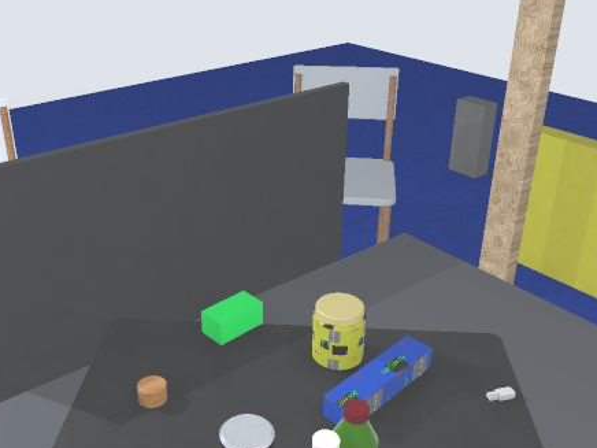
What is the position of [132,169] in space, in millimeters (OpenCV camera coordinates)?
(-310, -102, 1286)

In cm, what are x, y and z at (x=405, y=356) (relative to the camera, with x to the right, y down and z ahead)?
(16.6, 20.7, 110.2)

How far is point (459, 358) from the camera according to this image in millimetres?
1167

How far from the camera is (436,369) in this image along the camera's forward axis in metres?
1.140

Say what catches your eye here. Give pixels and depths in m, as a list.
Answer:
- block (232,317): 1.178 m
- jar (338,330): 1.088 m
- box (379,378): 1.053 m

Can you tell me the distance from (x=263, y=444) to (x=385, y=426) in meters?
0.266

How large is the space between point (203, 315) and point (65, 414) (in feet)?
0.922

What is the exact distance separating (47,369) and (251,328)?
16.71 inches

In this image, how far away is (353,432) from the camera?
32.07 inches

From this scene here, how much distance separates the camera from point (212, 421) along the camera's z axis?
1.016 metres

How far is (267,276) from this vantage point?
1.632m

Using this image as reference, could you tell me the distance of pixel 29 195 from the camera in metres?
1.169

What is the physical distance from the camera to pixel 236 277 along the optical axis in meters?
1.566

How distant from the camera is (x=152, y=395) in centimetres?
102.6
